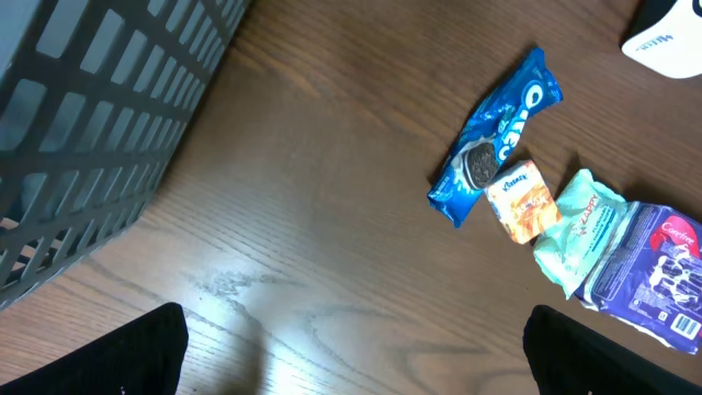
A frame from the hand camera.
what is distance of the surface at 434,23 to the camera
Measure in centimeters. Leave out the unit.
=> 36.1
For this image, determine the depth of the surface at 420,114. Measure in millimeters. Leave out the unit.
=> 369
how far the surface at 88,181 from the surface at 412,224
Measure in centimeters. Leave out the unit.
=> 28.3
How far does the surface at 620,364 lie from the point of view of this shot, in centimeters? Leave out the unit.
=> 6.4
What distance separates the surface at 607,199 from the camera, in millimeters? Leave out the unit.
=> 358
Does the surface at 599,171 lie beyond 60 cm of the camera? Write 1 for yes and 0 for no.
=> 0
